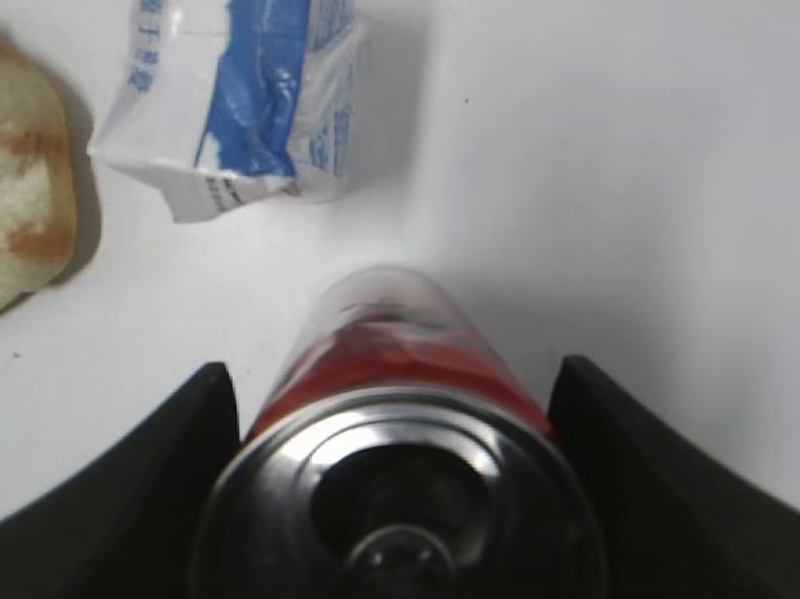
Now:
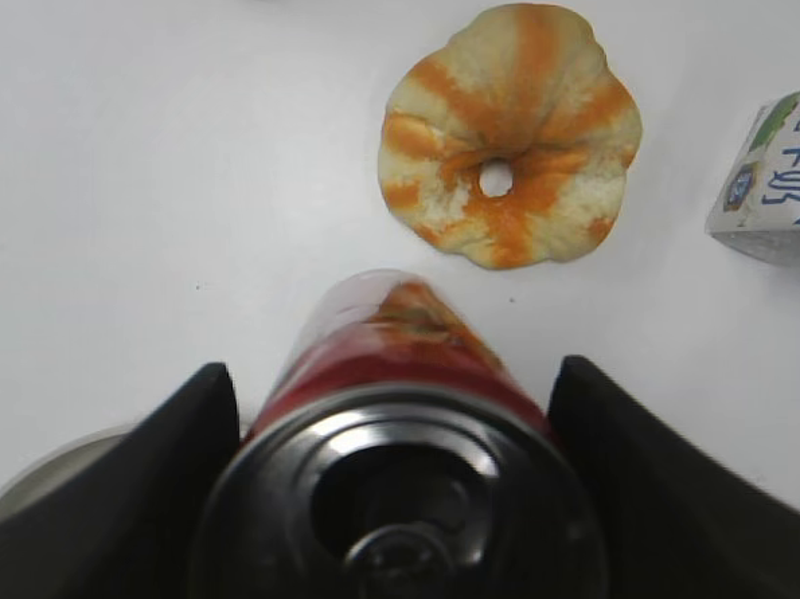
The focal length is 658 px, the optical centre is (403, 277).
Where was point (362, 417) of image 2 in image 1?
moved
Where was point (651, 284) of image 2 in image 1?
[181, 279]
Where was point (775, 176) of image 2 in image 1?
hidden
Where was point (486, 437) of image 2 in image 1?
moved
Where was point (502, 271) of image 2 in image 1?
out of view
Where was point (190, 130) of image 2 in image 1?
out of view
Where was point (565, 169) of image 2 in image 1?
out of view
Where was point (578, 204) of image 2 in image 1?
out of view
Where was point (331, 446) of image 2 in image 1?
moved
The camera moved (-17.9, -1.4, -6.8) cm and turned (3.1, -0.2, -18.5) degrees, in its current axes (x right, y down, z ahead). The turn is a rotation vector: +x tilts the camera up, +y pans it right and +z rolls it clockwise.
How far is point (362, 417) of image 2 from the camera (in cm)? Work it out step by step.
Same point in image 1: it moved, so can't triangulate
Estimated depth ≈ 8.8 cm
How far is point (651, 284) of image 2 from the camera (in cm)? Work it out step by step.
Same point in image 1: (181, 279)
Lens distortion: small
Without the rotation = (181, 279) rotated by (-3.1, 0.2, 18.5) degrees = (189, 244)
Disparity in x = 189 - 651 = -462 px
Pixels from centre = 189 - 403 = -214 px
Depth = (focal length × move right - pixels from centre × move ahead) / disparity = (658 × (-17.9) - (-214) × (-6.8)) / (-462) = (-11778.2 - 1455.2) / (-462) = -13233.4 / (-462) = 28.6 cm
